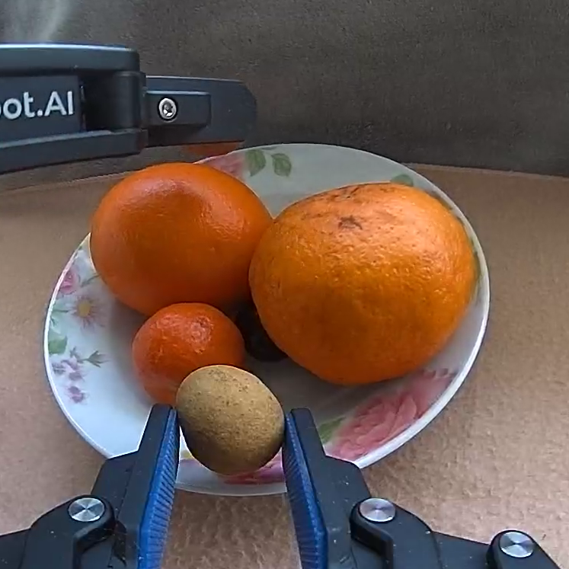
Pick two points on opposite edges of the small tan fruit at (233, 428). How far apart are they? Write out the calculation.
Physical span ≈ 2.8 cm
Edge pixels: (218, 366), (245, 472)
Span in pixels = sqrt((245 - 218)^2 + (472 - 366)^2) = 109 px
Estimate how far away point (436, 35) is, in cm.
16.8
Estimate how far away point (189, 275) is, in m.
0.167
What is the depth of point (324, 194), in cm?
14.7
